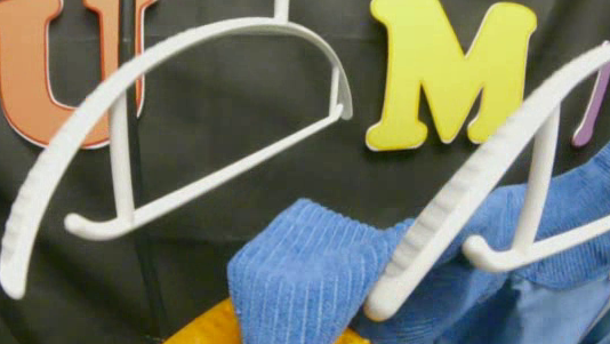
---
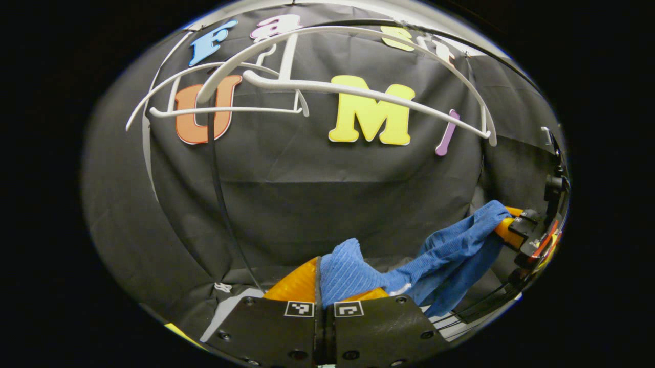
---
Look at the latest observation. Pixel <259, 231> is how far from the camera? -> 63.2 cm.
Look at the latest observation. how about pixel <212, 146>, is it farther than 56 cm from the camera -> Nope.
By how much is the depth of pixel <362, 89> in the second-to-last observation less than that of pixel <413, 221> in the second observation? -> 19.3 cm.
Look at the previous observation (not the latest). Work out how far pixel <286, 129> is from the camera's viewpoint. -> 54.1 cm.
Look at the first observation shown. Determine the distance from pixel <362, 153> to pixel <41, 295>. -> 68.3 cm.
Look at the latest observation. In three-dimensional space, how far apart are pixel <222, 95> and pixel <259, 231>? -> 62.1 cm.
